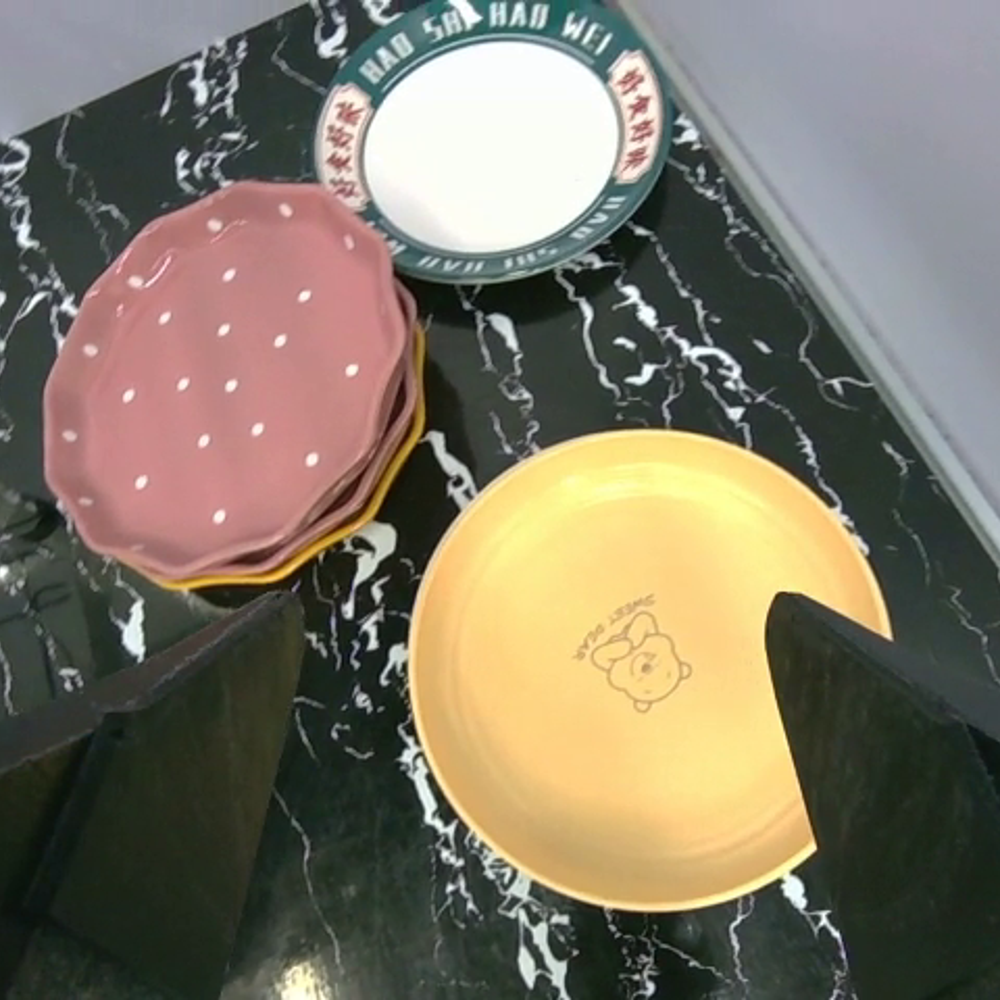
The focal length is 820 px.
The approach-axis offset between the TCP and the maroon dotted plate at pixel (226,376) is 0.219 metres.
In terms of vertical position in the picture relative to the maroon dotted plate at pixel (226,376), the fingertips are further down.
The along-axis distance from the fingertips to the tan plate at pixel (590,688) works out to 0.090 metres.
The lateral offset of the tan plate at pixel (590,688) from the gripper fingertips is 0.024 metres right.
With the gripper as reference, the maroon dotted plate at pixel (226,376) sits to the left.
